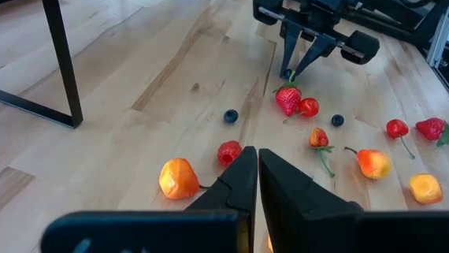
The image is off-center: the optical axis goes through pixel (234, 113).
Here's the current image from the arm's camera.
<question>the fingertips are the origin. camera axes are x right, y down, z forward. where is the dark berry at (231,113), in centimeters?</question>
<answer>[-1.4, -1.9, 18.4]</answer>
